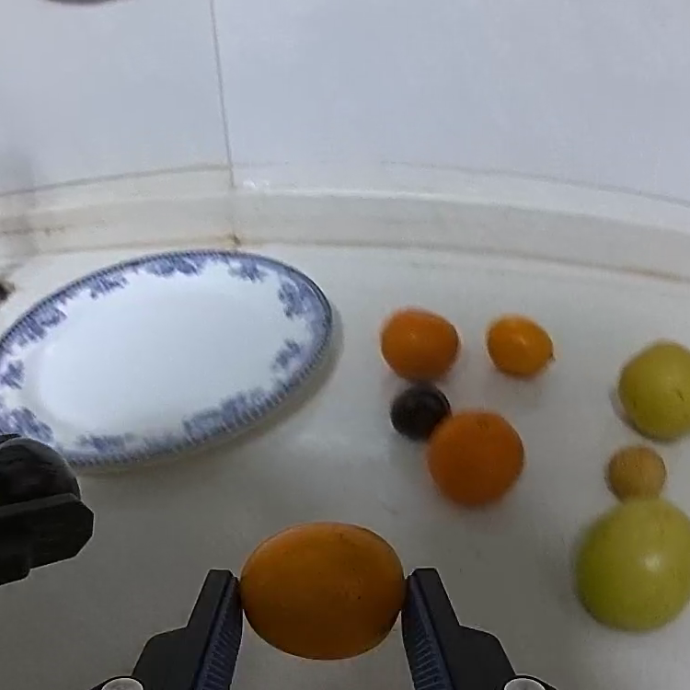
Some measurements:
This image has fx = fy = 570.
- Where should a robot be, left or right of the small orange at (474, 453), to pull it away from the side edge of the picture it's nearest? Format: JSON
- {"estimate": "left"}
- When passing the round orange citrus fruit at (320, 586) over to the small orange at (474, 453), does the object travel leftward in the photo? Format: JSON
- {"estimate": "no"}
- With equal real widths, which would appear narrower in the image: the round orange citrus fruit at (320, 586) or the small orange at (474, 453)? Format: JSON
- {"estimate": "the small orange"}
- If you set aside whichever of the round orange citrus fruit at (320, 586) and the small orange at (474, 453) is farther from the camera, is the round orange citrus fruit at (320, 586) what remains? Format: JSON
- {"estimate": "yes"}
